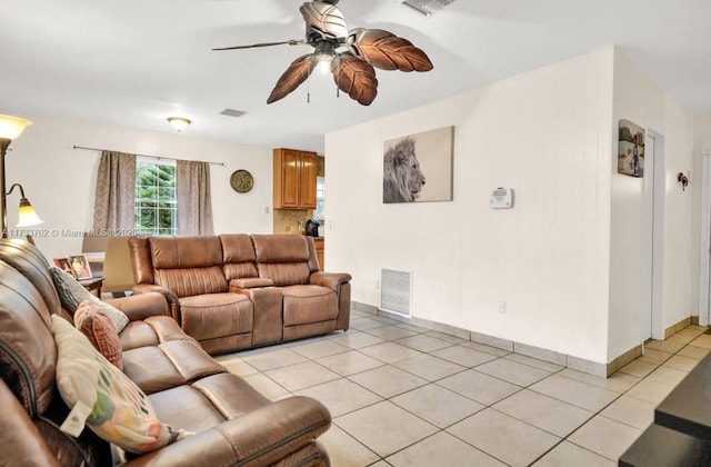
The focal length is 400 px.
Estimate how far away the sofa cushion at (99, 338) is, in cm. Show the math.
Endpoints: (73, 314), (123, 367)
Actual size ≈ 29.4 cm
Apparent size = sqrt((123 - 73)^2 + (367 - 314)^2) = 73 px
Depth = focal length * actual size / apparent size = 400 * 29.4 / 73 = 161.1 cm
